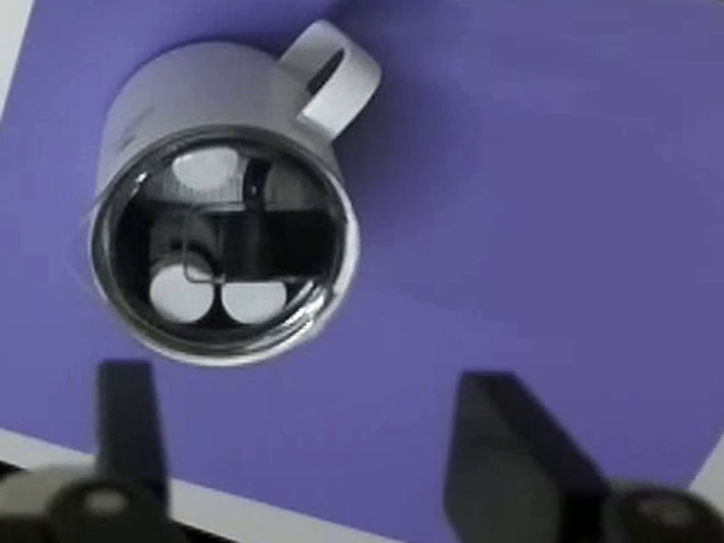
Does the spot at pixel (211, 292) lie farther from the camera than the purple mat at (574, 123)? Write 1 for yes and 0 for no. 0
